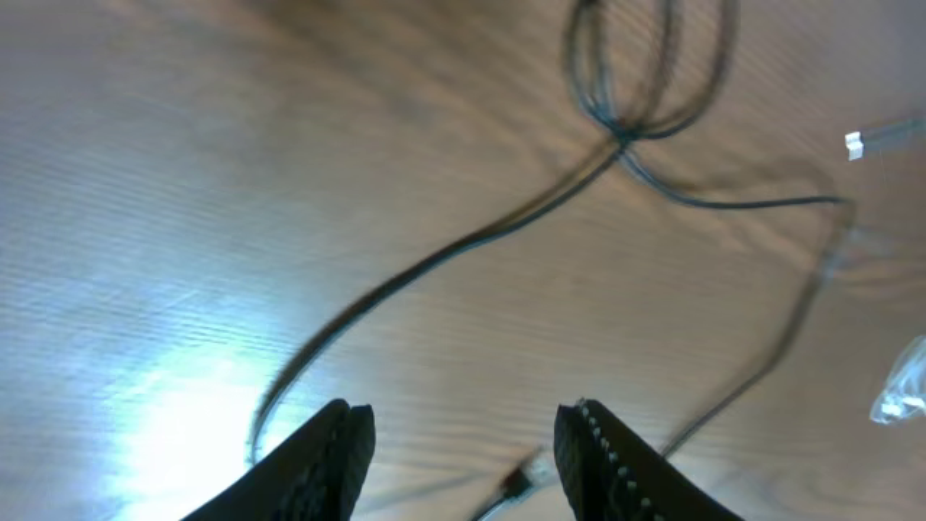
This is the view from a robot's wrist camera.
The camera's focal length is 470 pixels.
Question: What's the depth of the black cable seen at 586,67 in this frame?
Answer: Depth: 9.5 inches.

